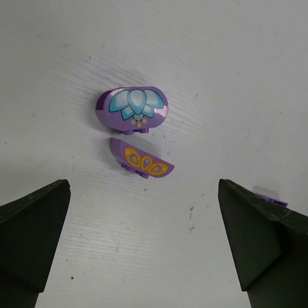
Give me the range from the camera to the teal flower at 132,109. Roughly is fine. Around 9 in.
Give me the range from the camera to the point at 258,129. Roughly is fine. Around 13 in.
How much further from the lens than the point at 46,114 is the point at 214,184? Roughly is fine. Around 4 in.
